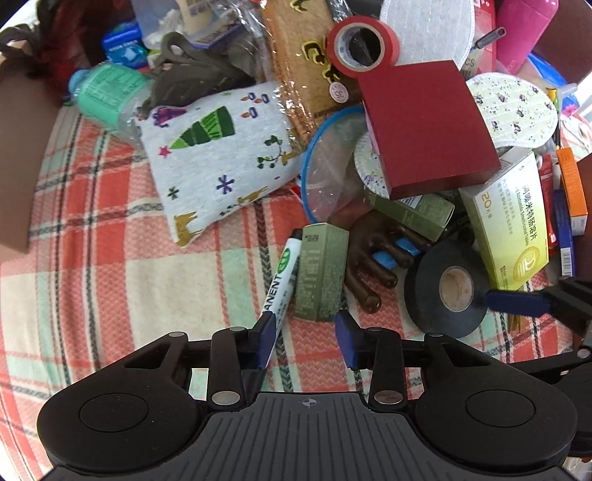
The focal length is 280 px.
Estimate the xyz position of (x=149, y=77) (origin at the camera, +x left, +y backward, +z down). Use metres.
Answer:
(0.116, -0.149, -0.129)

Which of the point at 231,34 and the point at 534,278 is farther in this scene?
the point at 534,278

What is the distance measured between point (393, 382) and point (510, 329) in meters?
0.225

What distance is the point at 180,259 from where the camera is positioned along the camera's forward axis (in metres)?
0.186

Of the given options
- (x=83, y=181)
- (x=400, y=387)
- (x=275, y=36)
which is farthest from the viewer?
(x=83, y=181)

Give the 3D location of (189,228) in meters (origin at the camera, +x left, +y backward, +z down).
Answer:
(0.078, -0.171, -0.015)

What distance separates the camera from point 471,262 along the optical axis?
0.198 metres

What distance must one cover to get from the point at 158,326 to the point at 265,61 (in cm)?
19.5

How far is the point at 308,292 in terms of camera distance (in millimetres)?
174

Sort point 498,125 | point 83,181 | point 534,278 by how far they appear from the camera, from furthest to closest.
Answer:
point 534,278, point 83,181, point 498,125

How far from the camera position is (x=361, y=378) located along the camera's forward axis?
0.597 feet

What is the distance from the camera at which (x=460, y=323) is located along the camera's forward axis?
0.188 meters

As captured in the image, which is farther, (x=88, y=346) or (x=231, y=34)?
(x=231, y=34)

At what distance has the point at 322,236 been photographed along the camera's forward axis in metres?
0.175

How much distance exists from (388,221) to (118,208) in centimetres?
21.4

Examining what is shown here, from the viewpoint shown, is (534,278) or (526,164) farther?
(534,278)

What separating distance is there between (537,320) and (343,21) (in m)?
0.324

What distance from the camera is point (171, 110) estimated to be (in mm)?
150

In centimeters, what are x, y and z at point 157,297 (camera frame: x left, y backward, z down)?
(10.9, -17.8, 3.3)

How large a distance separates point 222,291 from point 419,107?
0.567ft

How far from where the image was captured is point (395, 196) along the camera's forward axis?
0.505 ft

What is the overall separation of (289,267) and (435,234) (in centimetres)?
10.1

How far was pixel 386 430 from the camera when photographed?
1.96 inches
